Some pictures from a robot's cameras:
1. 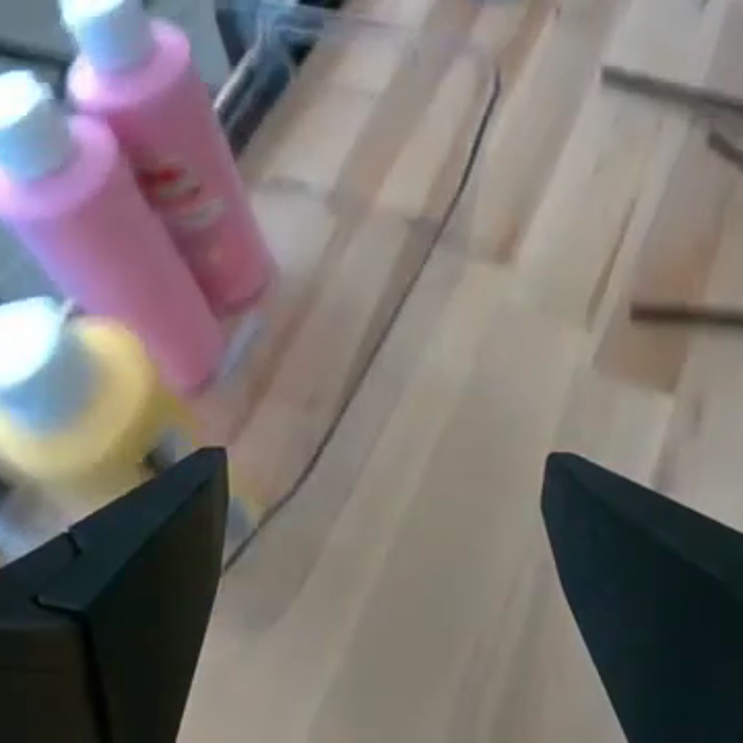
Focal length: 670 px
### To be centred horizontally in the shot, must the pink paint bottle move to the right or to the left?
right

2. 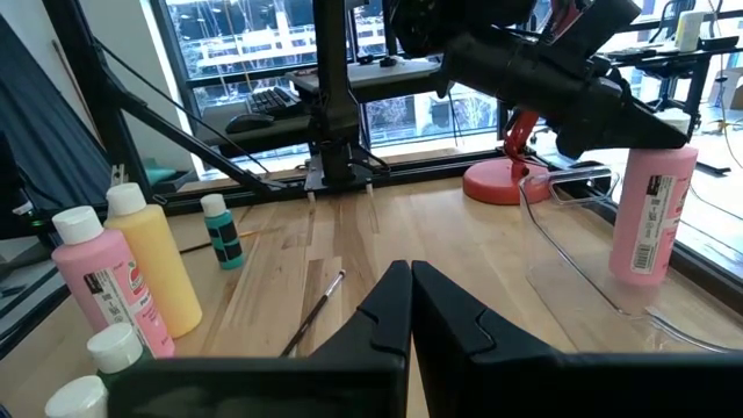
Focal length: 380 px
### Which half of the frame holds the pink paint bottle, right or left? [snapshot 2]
right

